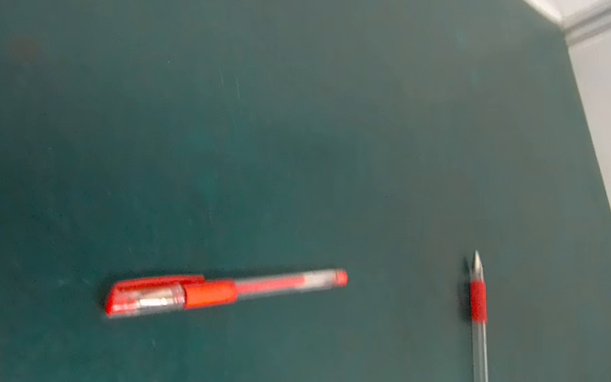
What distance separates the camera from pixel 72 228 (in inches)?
7.34

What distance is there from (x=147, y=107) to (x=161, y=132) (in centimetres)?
1.4

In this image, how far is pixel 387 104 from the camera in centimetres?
38.1

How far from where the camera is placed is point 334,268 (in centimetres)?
29.4

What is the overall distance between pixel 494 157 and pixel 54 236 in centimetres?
42.2

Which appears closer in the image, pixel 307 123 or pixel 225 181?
pixel 225 181

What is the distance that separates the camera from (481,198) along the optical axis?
0.448 metres

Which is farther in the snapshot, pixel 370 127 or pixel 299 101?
pixel 370 127

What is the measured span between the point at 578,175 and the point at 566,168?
30mm

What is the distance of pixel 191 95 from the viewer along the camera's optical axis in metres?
0.248

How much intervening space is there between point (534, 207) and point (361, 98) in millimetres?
260

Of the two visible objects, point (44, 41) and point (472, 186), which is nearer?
point (44, 41)

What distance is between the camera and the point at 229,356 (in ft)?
0.748

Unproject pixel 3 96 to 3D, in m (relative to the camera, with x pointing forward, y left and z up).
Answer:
(0.178, 0.129, 0.038)

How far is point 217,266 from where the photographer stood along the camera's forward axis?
23.4cm

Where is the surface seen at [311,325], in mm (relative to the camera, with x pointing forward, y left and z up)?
(270, -1, -71)

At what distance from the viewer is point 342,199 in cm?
31.6

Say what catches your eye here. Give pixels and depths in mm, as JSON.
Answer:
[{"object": "lone capped pen", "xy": [216, 293], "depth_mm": 224}]
